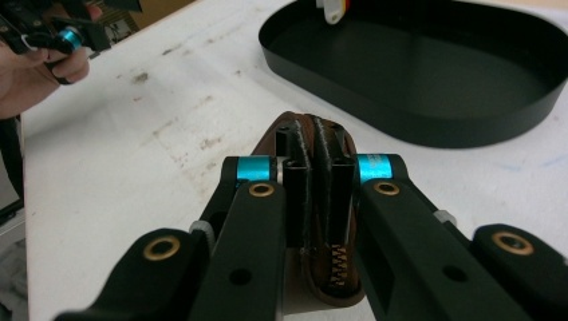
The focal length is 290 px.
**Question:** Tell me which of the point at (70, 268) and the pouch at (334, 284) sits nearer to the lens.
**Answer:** the pouch at (334, 284)

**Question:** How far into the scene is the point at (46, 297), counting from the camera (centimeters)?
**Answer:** 21.0 cm

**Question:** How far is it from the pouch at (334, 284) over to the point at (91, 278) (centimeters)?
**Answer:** 19.5 cm

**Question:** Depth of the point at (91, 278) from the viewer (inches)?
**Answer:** 8.3 in

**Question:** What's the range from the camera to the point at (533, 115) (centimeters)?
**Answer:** 18.5 cm

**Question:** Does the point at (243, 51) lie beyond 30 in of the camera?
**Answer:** no

